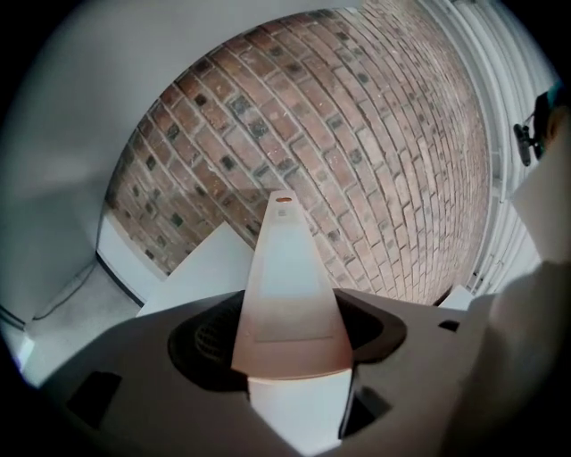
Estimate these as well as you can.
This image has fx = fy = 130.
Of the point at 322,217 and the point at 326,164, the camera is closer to the point at 326,164.
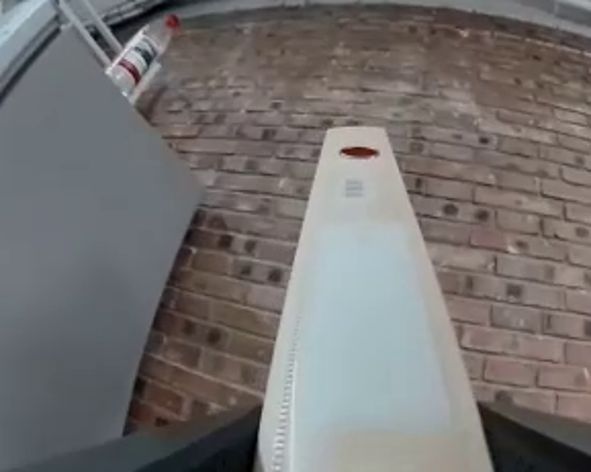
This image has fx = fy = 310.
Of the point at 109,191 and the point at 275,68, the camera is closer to the point at 109,191.
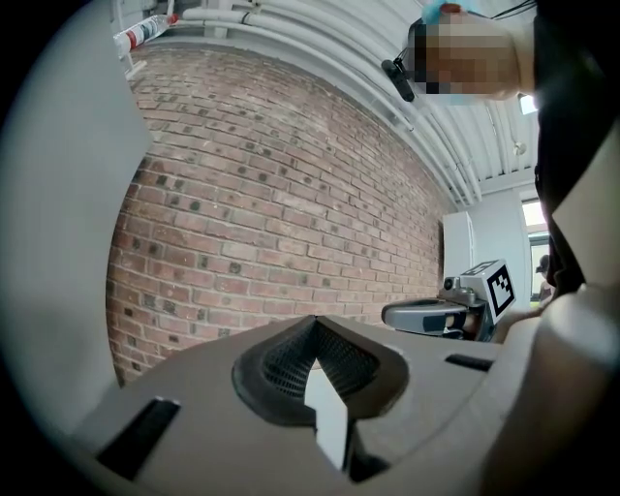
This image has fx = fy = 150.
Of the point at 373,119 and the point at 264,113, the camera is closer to the point at 264,113.
